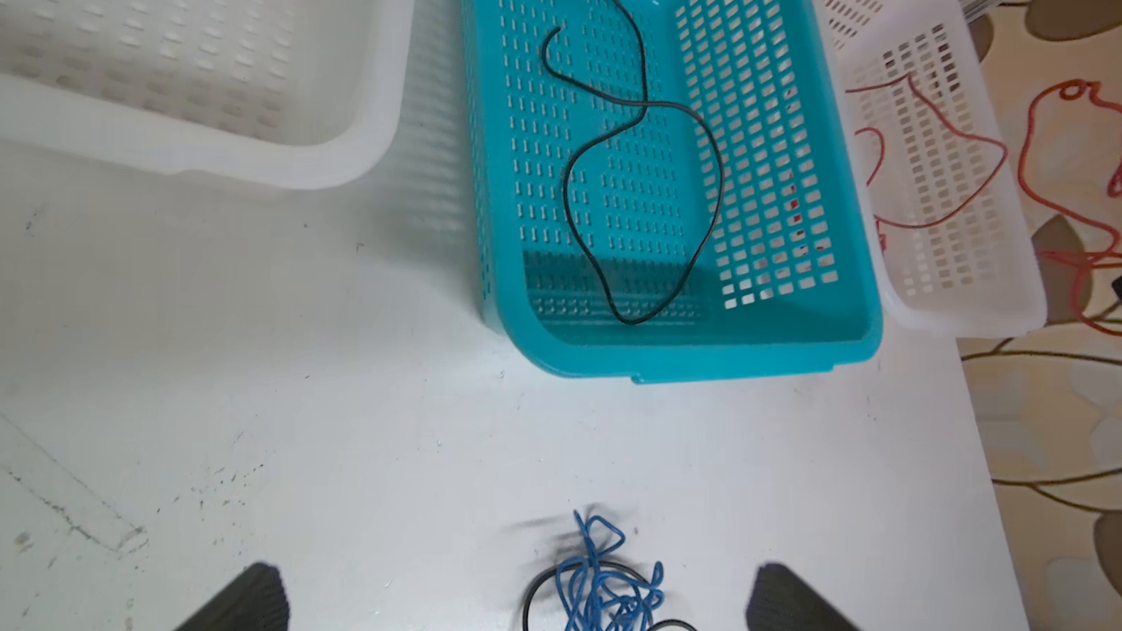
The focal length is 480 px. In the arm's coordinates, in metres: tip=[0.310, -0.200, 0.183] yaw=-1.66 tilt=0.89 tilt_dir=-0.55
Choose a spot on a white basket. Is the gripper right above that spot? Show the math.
White basket: at (158, 33)
Spot straight below the gripper: (359, 523)
Error right in the image ≈ -0.121 m
Error up in the image ≈ 0.222 m
Image right, in the arm's axes = (cos(yaw), sin(yaw)) = (cos(-1.66), sin(-1.66)) = (-0.089, -0.996)
Image up, in the arm's axes = (-sin(yaw), cos(yaw)) = (0.996, -0.089)
Move = error right × image right + error up × image up = -0.121 × (-0.089, -0.996) + 0.222 × (0.996, -0.089) = (0.232, 0.101) m
New position = tip + move = (0.310, -0.200) + (0.232, 0.101) = (0.542, -0.099) m
Length of the move = √(0.232² + 0.101²) = 0.253 m
Lined up (within 0.02 m)? 0.253 ≥ 0.02, so no
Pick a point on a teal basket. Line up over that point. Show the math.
Teal basket: at (774, 308)
Spot straight below the gripper: (359, 523)
Error right in the image ≈ 0.258 m
Error up in the image ≈ 0.125 m
Image right, in the arm's axes = (cos(yaw), sin(yaw)) = (cos(-1.66), sin(-1.66)) = (-0.089, -0.996)
Image up, in the arm's axes = (-sin(yaw), cos(yaw)) = (0.996, -0.089)
Move = error right × image right + error up × image up = 0.258 × (-0.089, -0.996) + 0.125 × (0.996, -0.089) = (0.102, -0.268) m
New position = tip + move = (0.310, -0.200) + (0.102, -0.268) = (0.412, -0.468) m
Length of the move = √(0.102² + (-0.268)²) = 0.287 m
Already lined up (within 0.02 m)? 0.287 ≥ 0.02, so no
